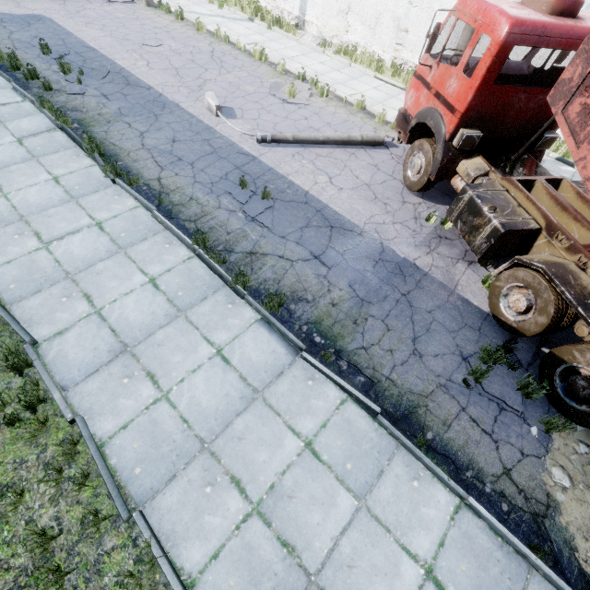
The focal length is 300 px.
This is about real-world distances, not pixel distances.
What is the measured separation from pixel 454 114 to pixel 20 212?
368 inches

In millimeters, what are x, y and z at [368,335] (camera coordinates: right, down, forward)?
(1340, 733, 5395)

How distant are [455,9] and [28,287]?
9.79 metres

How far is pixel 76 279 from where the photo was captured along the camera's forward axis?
17.6 feet

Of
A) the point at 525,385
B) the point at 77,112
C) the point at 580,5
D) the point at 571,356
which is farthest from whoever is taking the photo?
the point at 77,112

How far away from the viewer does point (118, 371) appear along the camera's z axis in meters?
4.54

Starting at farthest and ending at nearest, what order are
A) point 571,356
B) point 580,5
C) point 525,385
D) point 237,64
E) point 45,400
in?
1. point 237,64
2. point 580,5
3. point 525,385
4. point 571,356
5. point 45,400

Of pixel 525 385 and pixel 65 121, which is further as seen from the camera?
pixel 65 121

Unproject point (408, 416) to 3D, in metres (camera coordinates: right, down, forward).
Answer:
(1.80, 1.92, 4.66)

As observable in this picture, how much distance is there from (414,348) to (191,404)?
385cm

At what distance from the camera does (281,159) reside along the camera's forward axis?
8.45 metres

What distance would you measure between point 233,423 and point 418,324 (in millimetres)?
3813

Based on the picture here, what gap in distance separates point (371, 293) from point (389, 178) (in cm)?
435

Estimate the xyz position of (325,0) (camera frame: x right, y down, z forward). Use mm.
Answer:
(1501, -14314, 14336)

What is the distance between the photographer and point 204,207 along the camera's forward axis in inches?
271

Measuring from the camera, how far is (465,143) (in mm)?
6426

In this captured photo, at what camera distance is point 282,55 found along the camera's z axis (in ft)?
43.5

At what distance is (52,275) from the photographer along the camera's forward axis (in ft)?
17.6

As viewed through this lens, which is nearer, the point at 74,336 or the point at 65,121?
the point at 74,336

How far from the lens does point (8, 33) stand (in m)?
11.2

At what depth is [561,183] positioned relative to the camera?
247 inches

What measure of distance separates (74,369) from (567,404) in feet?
25.4

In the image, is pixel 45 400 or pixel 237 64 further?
pixel 237 64
